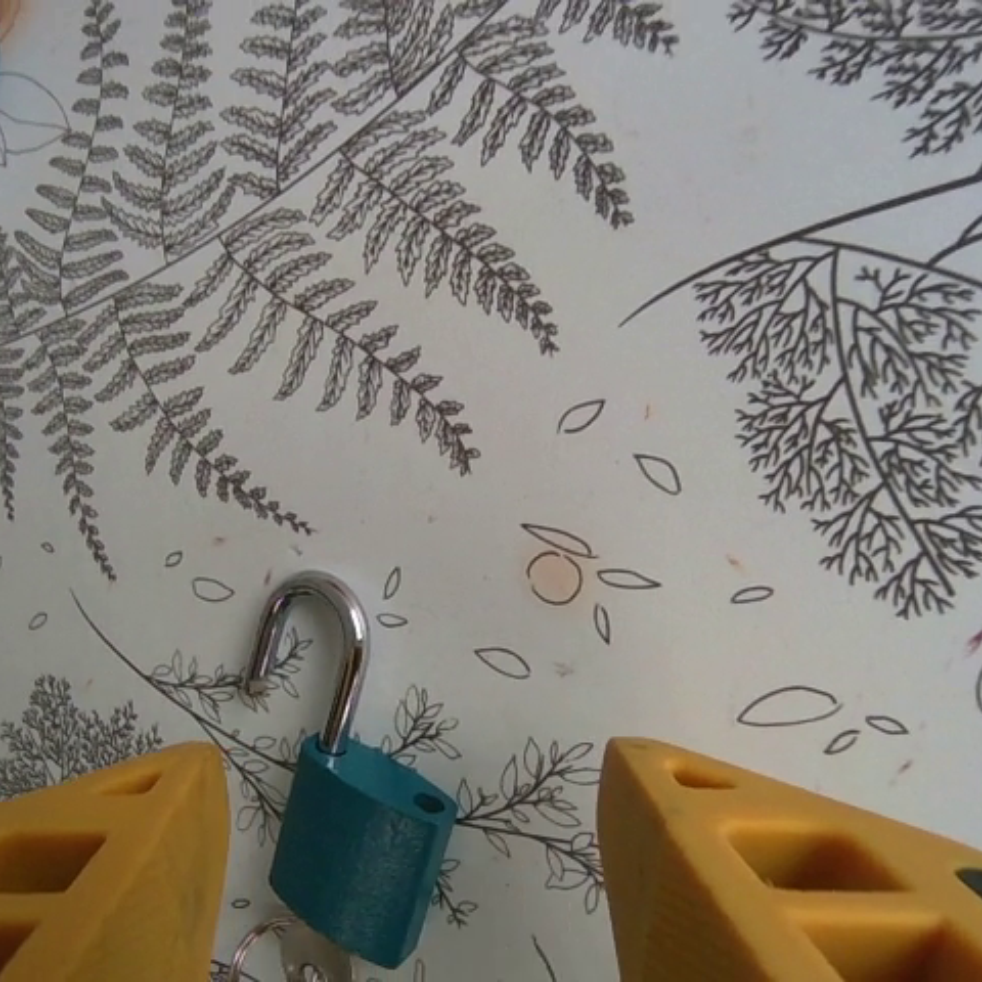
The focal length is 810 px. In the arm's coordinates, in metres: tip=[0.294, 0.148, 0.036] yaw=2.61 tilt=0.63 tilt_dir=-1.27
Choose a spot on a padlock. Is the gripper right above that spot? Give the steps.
Padlock: pixel (361, 847)
Where the gripper would land: (490, 723)
Gap right in the picture ≈ -0.015 m
Gap up in the picture ≈ -0.016 m
Picture right, in the arm's axes = (cos(yaw), sin(yaw)) = (cos(2.61), sin(2.61)) = (-0.862, 0.507)
Picture up, in the arm's axes = (-sin(yaw), cos(yaw)) = (-0.507, -0.862)
Move = gap right * picture right + gap up * picture up = -0.015 * (-0.862, 0.507) + (-0.016) * (-0.507, -0.862) = (0.021, 0.006) m
New position = tip + move = (0.294, 0.148) + (0.021, 0.006) = (0.315, 0.154) m
Length of the move = sqrt(0.021^2 + 0.006^2) = 0.022 m
Lined up (within 0.02 m)? 0.022 >= 0.02, so no
